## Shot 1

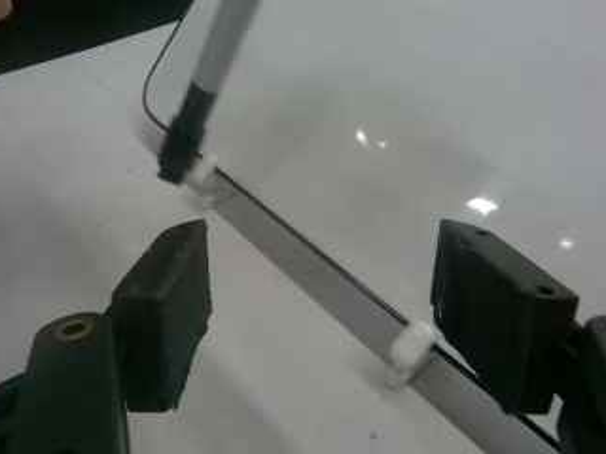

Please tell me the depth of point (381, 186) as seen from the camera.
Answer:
Its depth is about 21 cm.
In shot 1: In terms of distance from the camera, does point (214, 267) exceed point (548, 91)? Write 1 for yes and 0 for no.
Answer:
1
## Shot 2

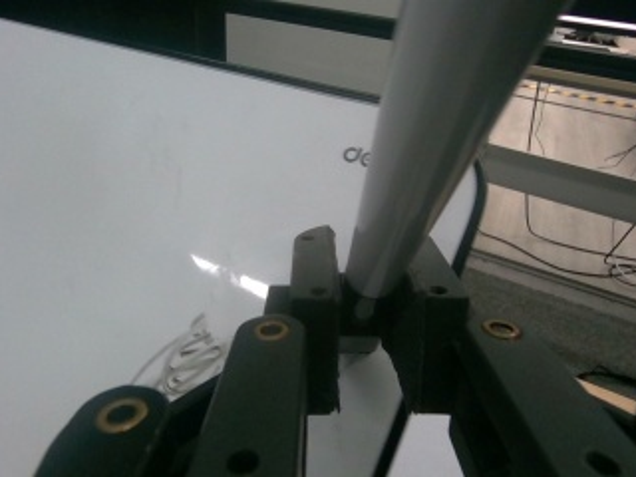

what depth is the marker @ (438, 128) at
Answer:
I'd say 5 cm.
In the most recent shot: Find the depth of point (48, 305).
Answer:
About 15 cm from the camera.
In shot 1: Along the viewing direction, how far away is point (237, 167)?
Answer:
It's roughly 26 cm from the lens.
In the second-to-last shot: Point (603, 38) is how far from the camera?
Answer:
I'd say 18 cm.
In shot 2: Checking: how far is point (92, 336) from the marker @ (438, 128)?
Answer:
Just about 13 cm.
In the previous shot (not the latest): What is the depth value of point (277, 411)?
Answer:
20 cm.
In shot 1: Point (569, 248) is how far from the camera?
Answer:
I'd estimate 17 cm.
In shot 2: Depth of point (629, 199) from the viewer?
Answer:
139 cm or so.
